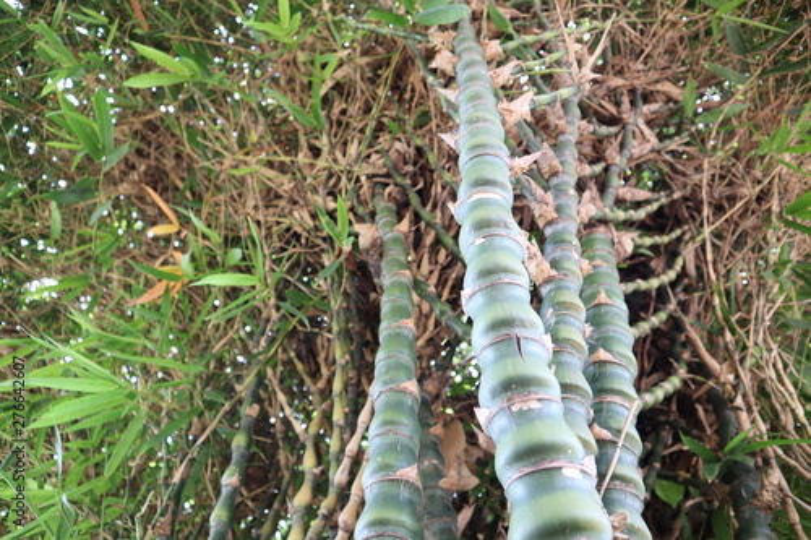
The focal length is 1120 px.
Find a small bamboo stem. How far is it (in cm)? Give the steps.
Position in the image: (513, 331)
Edges: (459, 25), (557, 535)
Size in the image = √((557 - 459)² + (535 - 25)²) = 519 px
Actual size ≈ 46.9 cm
Depth = focal length · actual size / size in the image = 1120 · 46.9 / 519 = 101.2 cm
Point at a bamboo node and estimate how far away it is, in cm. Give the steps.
Position in the image: (550, 466)
Edges: (505, 482), (587, 466)
Size in the image = √((587 - 505)² + (482 - 466)²) = 84 px
Actual size ≈ 7.0 cm
Depth = focal length · actual size / size in the image = 1120 · 7.0 / 84 = 93.3 cm
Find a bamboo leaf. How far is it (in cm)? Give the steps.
Position in the image: (81, 407)
Edges: (30, 425), (130, 393)
Size in the image = √((130 - 30)² + (425 - 393)²) = 105 px
Actual size ≈ 13.9 cm
Depth = focal length · actual size / size in the image = 1120 · 13.9 / 105 = 148.3 cm
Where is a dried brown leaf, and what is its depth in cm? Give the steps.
Position in the image: (454, 459)
Edges: (451, 422), (459, 490)
Size in the image = √((459 - 451)² + (490 - 422)²) = 68 px
Actual size ≈ 8.3 cm
Depth = focal length · actual size / size in the image = 1120 · 8.3 / 68 = 136.7 cm
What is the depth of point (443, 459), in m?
1.354
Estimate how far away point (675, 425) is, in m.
1.522
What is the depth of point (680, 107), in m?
1.751
